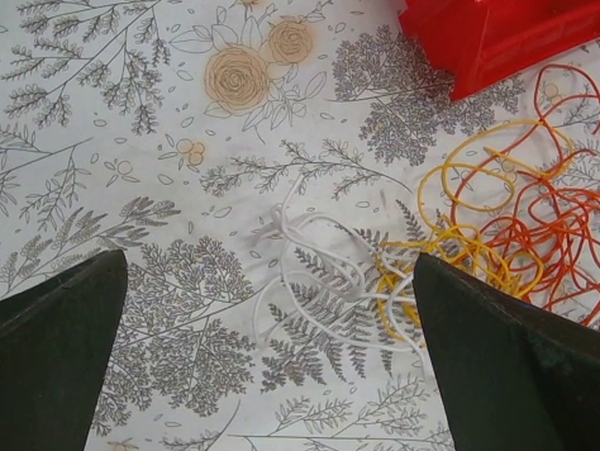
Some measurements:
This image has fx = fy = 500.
The spot at pixel (404, 36) sits 12.5 in from the camera.
Of the spot at pixel (482, 403) and the spot at pixel (295, 169), the camera is farther from the spot at pixel (295, 169).
Between the spot at pixel (447, 299) and the spot at pixel (319, 82), the object deeper in the scene is the spot at pixel (319, 82).
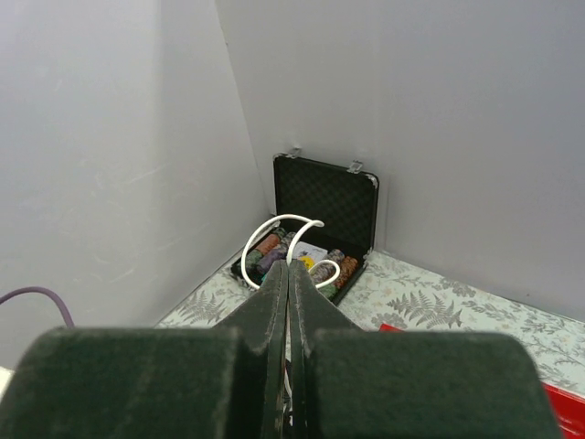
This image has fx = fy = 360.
The spot at pixel (420, 196) sits 30.9 in from the camera.
Of the spot at pixel (401, 236) and the spot at pixel (2, 313), the camera is farther from the spot at pixel (401, 236).
Between the spot at pixel (339, 44) and the spot at pixel (531, 383), the object deeper in the scene is the spot at pixel (339, 44).
